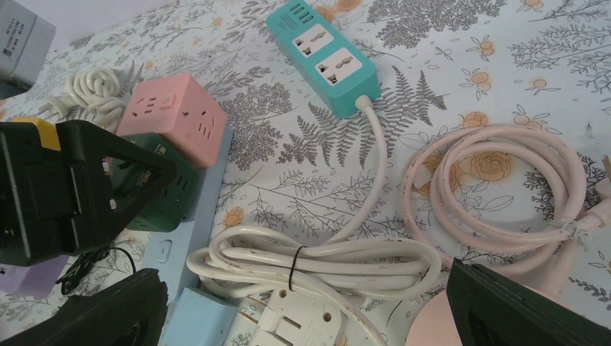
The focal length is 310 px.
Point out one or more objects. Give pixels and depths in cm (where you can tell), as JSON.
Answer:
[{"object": "light blue strip", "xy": [199, 209], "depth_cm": 27.5}, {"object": "pink cube", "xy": [173, 108], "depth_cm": 24.1}, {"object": "teal power strip", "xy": [325, 54], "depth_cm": 29.1}, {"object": "green cube", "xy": [155, 191], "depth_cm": 20.7}, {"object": "coiled pink cord", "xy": [498, 181]}, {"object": "white plug", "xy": [295, 317], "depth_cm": 21.1}]

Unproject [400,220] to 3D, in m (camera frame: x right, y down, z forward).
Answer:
(0.070, 0.034, 0.232)

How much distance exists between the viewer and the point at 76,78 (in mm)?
405

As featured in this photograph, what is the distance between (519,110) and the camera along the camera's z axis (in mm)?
238

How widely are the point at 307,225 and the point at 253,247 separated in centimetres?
4.8

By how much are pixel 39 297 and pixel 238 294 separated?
0.240 meters

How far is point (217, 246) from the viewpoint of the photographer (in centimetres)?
22.4

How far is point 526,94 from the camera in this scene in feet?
0.795

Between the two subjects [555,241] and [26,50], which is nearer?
[26,50]

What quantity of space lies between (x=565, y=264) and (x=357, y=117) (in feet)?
0.600

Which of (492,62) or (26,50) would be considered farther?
(492,62)

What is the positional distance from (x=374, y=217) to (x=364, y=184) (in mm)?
29

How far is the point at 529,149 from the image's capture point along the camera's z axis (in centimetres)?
21.6

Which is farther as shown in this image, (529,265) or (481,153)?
(481,153)

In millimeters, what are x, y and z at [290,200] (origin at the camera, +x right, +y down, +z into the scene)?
(-14, 21, 270)

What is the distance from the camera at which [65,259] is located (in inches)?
12.73

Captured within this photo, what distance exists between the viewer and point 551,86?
238 millimetres

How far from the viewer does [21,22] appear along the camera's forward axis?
0.513ft
